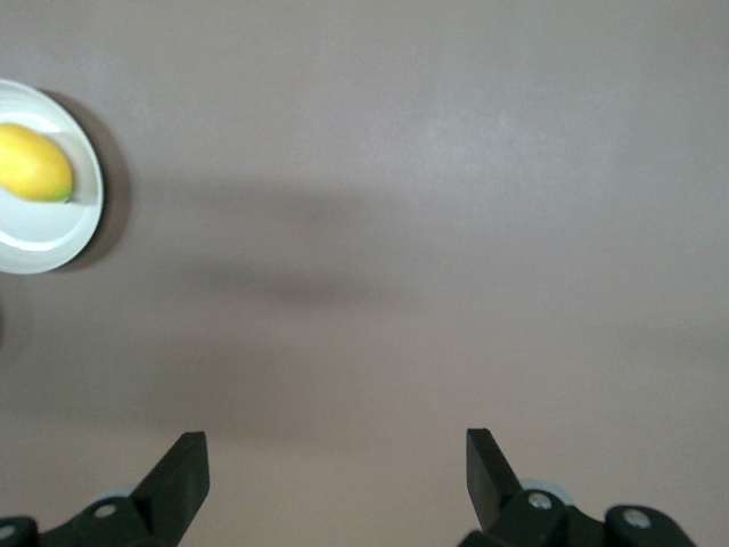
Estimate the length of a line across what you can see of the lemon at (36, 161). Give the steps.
Physical span ≈ 6.8 cm
Edge pixels: (36, 132), (36, 201)
Apparent span = 201 − 132 = 69 px
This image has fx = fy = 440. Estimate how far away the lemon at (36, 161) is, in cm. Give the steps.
Distance from the camera = focal length × physical span / apparent span = 440 × 6.8 / 69 = 43.4 cm
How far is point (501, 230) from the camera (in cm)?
46.0
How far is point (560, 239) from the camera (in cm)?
45.9
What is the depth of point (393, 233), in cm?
46.7
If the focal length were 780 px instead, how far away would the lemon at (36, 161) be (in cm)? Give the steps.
Distance from the camera = focal length × physical span / apparent span = 780 × 6.8 / 69 = 76.9 cm
